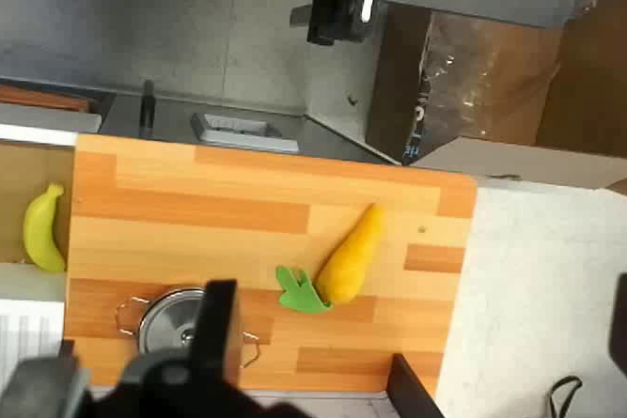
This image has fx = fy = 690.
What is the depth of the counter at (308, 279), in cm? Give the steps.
True span ≈ 38.5 cm
Opposite edges: (67, 258), (456, 293)
Span in pixels = sqrt((456 - 67)^2 + (293 - 258)^2) = 391 px
Depth = focal length * true span / span in pixels = 690 * 38.5 / 391 = 67.9 cm
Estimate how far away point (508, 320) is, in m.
1.384
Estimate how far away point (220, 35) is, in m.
1.131
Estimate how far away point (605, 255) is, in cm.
139.1
